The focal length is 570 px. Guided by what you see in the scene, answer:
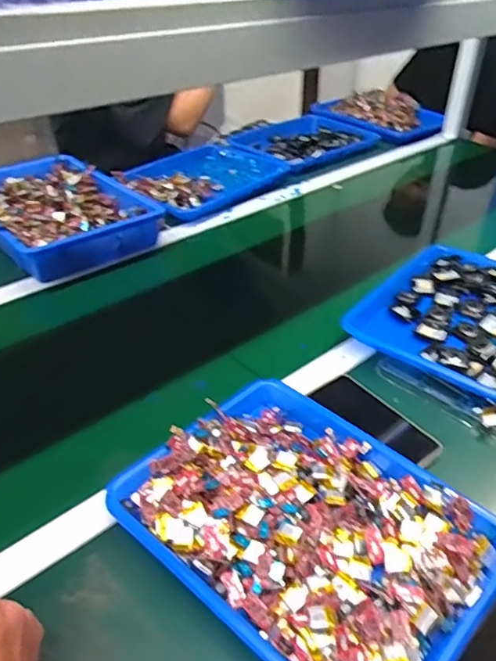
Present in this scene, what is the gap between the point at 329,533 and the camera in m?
0.51

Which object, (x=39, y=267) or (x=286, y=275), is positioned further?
(x=286, y=275)

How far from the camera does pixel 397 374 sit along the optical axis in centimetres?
71.4

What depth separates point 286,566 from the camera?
0.48m

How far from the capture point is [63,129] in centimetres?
126.5

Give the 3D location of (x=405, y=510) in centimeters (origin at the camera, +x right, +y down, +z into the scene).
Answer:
(15.1, 17.3, 52.5)

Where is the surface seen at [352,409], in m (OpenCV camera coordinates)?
(0.193, 0.146, 1.021)

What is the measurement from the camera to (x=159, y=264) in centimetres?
95.0

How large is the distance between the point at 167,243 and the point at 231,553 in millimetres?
621

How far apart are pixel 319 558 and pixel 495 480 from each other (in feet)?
0.88

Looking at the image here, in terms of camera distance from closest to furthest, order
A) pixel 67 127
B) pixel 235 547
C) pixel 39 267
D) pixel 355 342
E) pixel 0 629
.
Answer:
pixel 0 629 < pixel 235 547 < pixel 355 342 < pixel 39 267 < pixel 67 127

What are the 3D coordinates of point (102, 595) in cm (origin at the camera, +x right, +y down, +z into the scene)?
(-12.4, 22.9, 48.2)

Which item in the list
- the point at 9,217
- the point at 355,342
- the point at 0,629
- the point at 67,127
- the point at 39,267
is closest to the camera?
the point at 0,629

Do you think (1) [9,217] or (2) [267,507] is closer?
(2) [267,507]

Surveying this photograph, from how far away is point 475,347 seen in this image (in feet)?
2.35

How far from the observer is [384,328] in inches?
29.81

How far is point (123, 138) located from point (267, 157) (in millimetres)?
315

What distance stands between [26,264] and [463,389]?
2.079 feet

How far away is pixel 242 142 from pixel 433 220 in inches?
23.91

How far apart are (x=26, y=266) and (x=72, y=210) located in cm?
18.1

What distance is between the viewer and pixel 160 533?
0.51 metres

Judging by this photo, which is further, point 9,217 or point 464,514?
point 9,217

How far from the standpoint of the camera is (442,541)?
0.48 meters
